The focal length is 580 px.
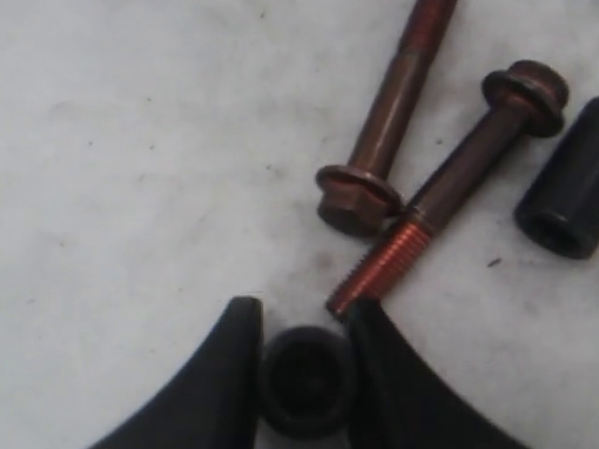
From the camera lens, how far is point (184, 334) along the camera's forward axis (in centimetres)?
13.3

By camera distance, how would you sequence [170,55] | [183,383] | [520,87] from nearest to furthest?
[183,383]
[520,87]
[170,55]

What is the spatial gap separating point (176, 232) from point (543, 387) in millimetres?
89

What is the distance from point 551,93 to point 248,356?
88 millimetres

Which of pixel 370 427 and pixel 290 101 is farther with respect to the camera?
pixel 290 101

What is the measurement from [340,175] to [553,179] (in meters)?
0.04

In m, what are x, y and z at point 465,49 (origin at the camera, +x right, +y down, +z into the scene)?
(0.043, -0.045, 0.147)

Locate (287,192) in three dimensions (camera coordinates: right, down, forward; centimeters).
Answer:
(-0.3, -0.8, 14.0)

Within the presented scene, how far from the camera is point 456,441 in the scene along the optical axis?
7.2cm

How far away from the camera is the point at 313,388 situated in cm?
11.3

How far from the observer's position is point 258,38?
15.1cm

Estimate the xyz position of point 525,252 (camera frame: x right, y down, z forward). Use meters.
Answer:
(0.052, 0.006, 0.133)

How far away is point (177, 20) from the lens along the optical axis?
15.3cm

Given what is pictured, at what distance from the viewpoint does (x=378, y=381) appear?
8.8 centimetres

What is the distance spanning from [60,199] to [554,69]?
128 mm

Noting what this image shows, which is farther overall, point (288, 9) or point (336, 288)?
point (288, 9)

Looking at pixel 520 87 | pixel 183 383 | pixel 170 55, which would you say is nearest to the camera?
pixel 183 383

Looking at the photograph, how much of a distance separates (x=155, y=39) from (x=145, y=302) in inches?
2.74

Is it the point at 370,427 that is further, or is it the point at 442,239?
the point at 442,239

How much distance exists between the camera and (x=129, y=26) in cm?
15.4

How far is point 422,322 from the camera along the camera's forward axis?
131 millimetres

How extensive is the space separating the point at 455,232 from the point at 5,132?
115mm

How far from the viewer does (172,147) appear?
14.4 centimetres
